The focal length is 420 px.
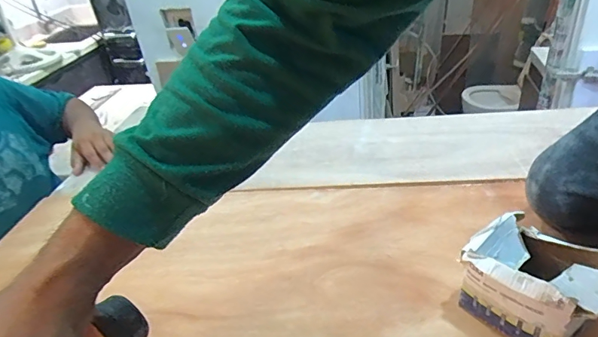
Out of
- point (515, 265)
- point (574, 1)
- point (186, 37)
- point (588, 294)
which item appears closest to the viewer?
point (588, 294)

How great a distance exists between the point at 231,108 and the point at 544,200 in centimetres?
44.7

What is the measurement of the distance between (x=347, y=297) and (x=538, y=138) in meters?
0.516

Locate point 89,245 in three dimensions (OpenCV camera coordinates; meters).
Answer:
(-0.131, 0.048, 0.276)

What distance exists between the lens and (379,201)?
722mm

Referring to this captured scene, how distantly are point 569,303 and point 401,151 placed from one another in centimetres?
47.8

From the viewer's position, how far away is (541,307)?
411 mm

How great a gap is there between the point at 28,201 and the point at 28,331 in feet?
2.743

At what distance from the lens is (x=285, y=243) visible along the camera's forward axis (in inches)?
26.17

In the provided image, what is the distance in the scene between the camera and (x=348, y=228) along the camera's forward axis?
67.2 centimetres

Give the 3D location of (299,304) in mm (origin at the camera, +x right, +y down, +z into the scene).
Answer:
(1, 181, 563)

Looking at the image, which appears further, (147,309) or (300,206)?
(300,206)

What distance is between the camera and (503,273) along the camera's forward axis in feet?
1.432

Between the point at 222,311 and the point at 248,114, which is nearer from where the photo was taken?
the point at 248,114

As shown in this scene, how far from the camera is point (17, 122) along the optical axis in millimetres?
994

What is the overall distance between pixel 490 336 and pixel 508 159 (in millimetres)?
388

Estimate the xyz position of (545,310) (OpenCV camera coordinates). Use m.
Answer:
(0.252, 0.145, 0.410)

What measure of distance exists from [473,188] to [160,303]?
0.528 metres

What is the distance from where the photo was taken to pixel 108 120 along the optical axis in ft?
7.766

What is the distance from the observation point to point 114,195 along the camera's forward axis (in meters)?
0.278

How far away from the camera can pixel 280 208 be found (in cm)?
73.3

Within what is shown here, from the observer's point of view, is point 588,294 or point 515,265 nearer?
point 588,294

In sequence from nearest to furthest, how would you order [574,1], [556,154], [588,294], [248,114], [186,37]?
[248,114], [588,294], [556,154], [574,1], [186,37]
